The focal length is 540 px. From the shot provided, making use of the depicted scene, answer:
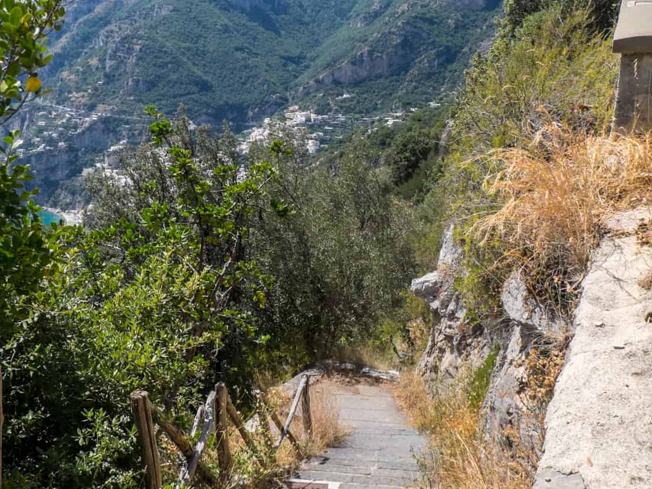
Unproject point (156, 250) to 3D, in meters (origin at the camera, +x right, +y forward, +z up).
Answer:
(-1.96, 6.35, -0.06)

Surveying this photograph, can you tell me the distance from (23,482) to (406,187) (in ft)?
84.7

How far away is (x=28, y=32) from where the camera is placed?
1.73 meters

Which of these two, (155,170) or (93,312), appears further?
(155,170)

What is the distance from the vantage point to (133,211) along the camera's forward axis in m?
13.1

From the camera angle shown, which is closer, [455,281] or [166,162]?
[455,281]

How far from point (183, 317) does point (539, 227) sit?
3.82 m

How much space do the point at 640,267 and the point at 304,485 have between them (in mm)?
4120

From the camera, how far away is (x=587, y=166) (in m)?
4.12

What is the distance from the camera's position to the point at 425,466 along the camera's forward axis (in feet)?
14.1

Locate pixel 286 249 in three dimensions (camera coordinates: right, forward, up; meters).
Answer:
(-0.91, 12.72, -0.12)

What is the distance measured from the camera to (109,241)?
30.7 ft

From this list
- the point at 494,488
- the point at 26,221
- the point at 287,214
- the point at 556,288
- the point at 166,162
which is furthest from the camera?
the point at 166,162

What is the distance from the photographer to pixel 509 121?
5477mm

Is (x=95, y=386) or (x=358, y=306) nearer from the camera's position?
(x=95, y=386)

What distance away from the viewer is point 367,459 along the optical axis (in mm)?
6821

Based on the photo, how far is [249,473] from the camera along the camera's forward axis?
528 cm

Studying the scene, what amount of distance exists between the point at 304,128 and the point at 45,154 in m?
54.8

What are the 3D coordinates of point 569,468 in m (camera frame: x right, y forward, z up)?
(1.03, 2.24, -0.94)

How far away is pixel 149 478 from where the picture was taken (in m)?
4.00

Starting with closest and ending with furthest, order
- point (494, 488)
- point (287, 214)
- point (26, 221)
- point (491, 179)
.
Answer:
point (26, 221)
point (494, 488)
point (491, 179)
point (287, 214)

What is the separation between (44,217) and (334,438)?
583 cm

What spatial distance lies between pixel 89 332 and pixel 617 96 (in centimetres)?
466
